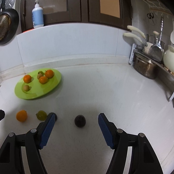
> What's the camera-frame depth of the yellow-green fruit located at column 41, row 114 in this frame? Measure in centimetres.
About 19.4 centimetres.
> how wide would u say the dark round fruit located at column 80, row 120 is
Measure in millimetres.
Best guess: 27 millimetres.
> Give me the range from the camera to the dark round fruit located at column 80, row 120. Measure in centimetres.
Estimated at 18.0 centimetres.
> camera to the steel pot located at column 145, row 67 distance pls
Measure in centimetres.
About 34.4 centimetres.
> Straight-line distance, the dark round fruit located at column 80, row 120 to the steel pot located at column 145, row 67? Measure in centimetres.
Roughly 47.9 centimetres in a straight line.
